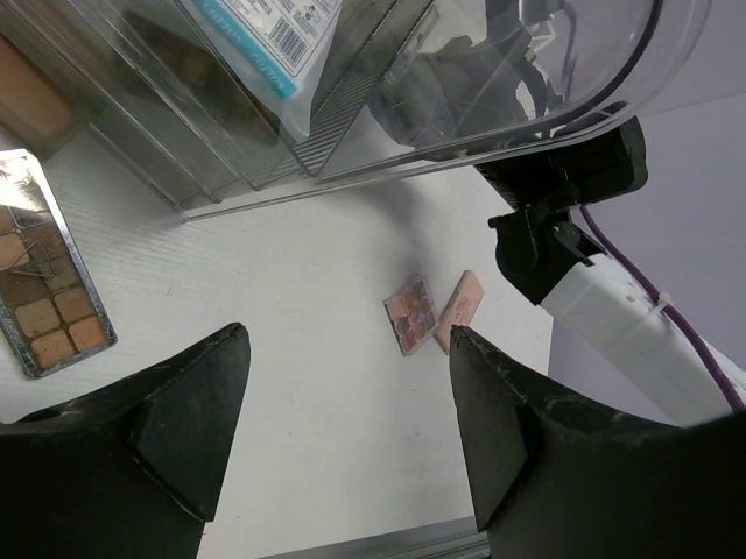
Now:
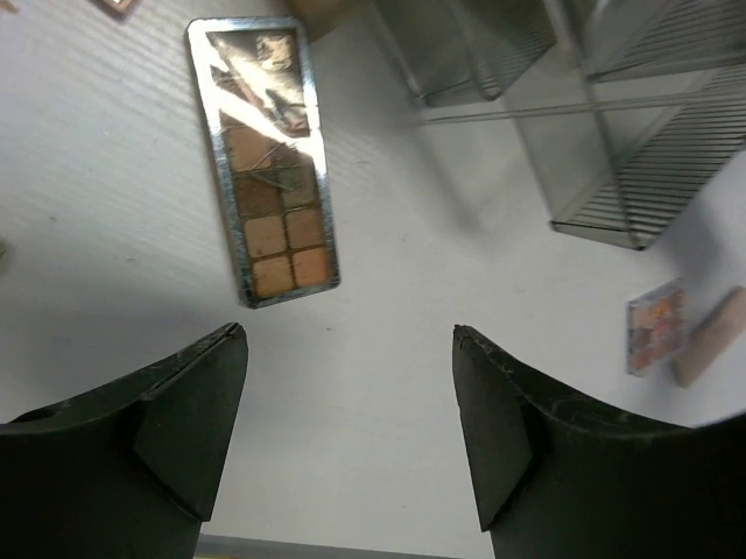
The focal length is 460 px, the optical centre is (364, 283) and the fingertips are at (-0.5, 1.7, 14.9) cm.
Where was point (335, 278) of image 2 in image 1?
[111, 338]
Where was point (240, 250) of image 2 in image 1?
[14, 333]
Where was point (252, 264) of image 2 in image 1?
[29, 343]
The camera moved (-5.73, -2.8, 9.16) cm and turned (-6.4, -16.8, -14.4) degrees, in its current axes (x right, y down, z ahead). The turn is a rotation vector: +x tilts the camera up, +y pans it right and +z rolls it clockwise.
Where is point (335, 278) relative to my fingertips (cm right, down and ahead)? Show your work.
Same point in image 1: (111, 338)
Lens distortion: small
With the camera's turn undone = (111, 338) rotated by (6.4, 16.8, 14.4) degrees = (266, 242)
Parallax in x = 266 - 335 = -69 px
Pixels from centre = 266 - 364 = -98 px
Depth = (focal length * move right - pixels from centre * move ahead) / parallax = (460 * (-5.73) - (-98) * 9.16) / (-69) = (-2635.8 - (-897.68)) / (-69) = -1738.12 / (-69) = 25.2 cm
Right of the camera = (x - centre x) * depth / focal length = (335 - 364) * 25.2 / 460 = -1.6 cm
Down from the camera = (y - centre y) * depth / focal length = (278 - 283) * 25.2 / 460 = -0.3 cm
From the fingertips = (right, down, depth) - fingertips = (-1.6, -0.3, 25.2) - (-0.5, 1.7, 14.9) = (-1.1, -2.0, 10.3) cm
Between the fingers? no
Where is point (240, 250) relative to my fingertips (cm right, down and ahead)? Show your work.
Same point in image 1: (14, 333)
Lens distortion: too large to triangulate
Depth by eye ≈ 22.1 cm
Right of the camera = (x - centre x) * depth / focal length = (240 - 364) * 22.1 / 460 = -6.0 cm
Down from the camera = (y - centre y) * depth / focal length = (250 - 283) * 22.1 / 460 = -1.6 cm
From the fingertips = (right, down, depth) - fingertips = (-6.0, -1.6, 22.1) - (-0.5, 1.7, 14.9) = (-5.5, -3.3, 7.2) cm
Between the fingers? no
